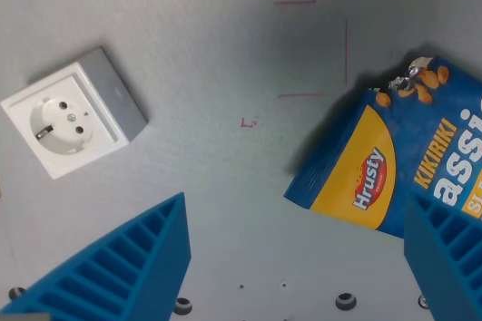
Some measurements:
the white wall socket box grasp width = 7.3 cm
